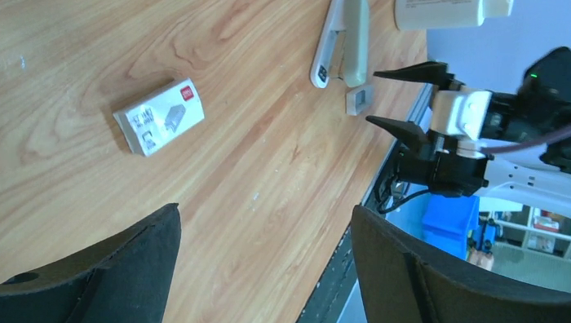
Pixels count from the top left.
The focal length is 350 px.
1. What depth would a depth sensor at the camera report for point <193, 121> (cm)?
24.1
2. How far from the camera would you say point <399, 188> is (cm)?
69.2
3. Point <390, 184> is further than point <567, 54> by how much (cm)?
29.1
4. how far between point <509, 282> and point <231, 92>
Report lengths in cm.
24.9
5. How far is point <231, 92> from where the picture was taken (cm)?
29.3
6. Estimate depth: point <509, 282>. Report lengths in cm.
7.8
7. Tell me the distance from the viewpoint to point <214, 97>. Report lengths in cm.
27.7
